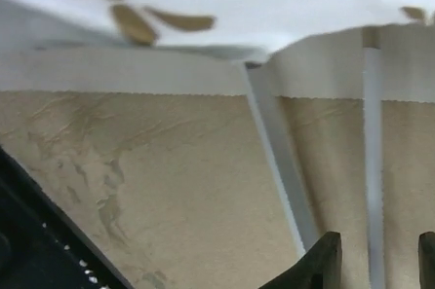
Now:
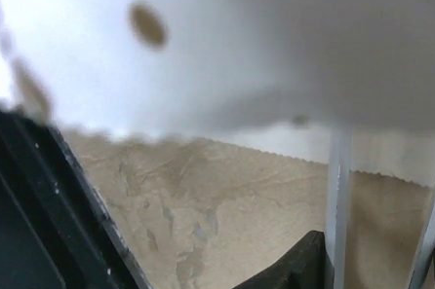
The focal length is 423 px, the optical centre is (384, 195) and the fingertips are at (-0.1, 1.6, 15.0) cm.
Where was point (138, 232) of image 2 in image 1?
[59, 189]
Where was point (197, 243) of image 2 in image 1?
[110, 191]
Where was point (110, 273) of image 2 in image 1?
[46, 227]
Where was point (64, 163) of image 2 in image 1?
out of view
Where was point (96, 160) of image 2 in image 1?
[6, 132]
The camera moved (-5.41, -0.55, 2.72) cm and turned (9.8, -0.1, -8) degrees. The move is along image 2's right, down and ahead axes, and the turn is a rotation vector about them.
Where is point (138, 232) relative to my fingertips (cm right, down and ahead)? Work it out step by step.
Same point in image 1: (59, 189)
Lens distortion: small
Without the rotation = (59, 189) rotated by (-9.8, 0.1, 8) degrees = (58, 216)
Disparity in x = 58 - 138 = -80 px
Pixels from centre = 58 - 384 = -326 px
Depth = (focal length · move right - pixels from centre · move ahead) / disparity = (423 · (-5.41) - (-326) · 2.72) / (-80) = (-2288.43 - (-886.72)) / (-80) = -1401.71 / (-80) = 17.5 cm
Right of the camera = (x - centre x) · depth / focal length = (138 - 384) · 17.5 / 423 = -10.2 cm
Down from the camera = (y - centre y) · depth / focal length = (232 - 195) · 17.5 / 423 = 1.5 cm
From the fingertips = (right, down, depth) - fingertips = (-10.2, 1.5, 17.5) - (-0.1, 1.6, 15.0) = (-10.1, -0.1, 2.5) cm
Would closing now pinch that exact spot? no
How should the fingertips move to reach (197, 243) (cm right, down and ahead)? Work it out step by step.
Same point in image 1: (110, 191)
Lens distortion: small
Without the rotation = (110, 191) rotated by (-9.8, 0.1, 8) degrees = (108, 225)
Disparity in x = 108 - 197 = -89 px
Pixels from centre = 108 - 384 = -276 px
Depth = (focal length · move right - pixels from centre · move ahead) / disparity = (423 · (-5.41) - (-276) · 2.72) / (-89) = (-2288.43 - (-750.72)) / (-89) = -1537.71 / (-89) = 17.3 cm
Right of the camera = (x - centre x) · depth / focal length = (197 - 384) · 17.3 / 423 = -7.6 cm
Down from the camera = (y - centre y) · depth / focal length = (243 - 195) · 17.3 / 423 = 2.0 cm
From the fingertips = (right, down, depth) - fingertips = (-7.6, 2.0, 17.3) - (-0.1, 1.6, 15.0) = (-7.5, 0.4, 2.3) cm
Would closing now pinch that exact spot? no
